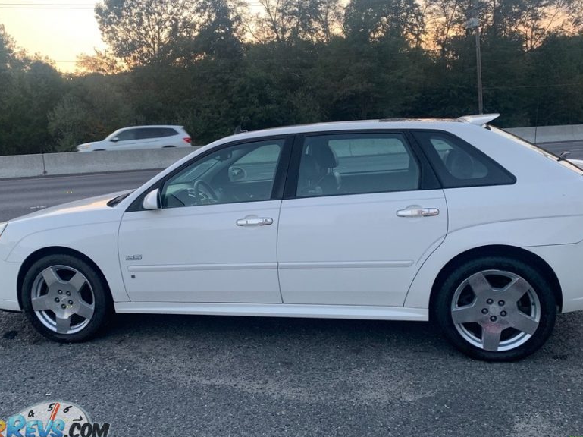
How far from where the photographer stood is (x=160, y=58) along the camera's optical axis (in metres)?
42.8

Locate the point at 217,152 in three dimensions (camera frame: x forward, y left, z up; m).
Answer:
(4.41, 0.57, 0.51)

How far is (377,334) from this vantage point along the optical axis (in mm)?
4481

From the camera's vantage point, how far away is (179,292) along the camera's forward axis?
427 centimetres

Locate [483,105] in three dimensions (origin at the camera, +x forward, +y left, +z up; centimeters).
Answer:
(4694, -1554, 914)

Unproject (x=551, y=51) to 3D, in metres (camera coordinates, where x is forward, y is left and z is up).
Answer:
(47.54, -21.34, 13.74)

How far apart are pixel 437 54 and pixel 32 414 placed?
157 feet

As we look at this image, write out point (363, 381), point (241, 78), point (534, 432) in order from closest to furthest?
1. point (534, 432)
2. point (363, 381)
3. point (241, 78)

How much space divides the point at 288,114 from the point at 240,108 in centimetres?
356

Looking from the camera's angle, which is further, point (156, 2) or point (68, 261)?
point (156, 2)

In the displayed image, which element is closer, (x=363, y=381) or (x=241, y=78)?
(x=363, y=381)

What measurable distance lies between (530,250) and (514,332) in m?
0.58

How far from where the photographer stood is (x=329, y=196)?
4061mm

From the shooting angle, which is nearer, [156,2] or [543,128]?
[543,128]

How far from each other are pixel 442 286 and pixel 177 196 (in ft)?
6.61

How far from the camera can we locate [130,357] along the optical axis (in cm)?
414

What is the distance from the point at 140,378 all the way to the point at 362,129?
2.31 metres

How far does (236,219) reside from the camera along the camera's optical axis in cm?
410

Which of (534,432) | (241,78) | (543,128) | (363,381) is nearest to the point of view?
(534,432)

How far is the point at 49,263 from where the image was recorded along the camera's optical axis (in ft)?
14.3

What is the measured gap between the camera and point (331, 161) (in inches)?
167

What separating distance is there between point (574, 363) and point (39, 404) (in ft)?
11.2

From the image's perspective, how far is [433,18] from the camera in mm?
48030
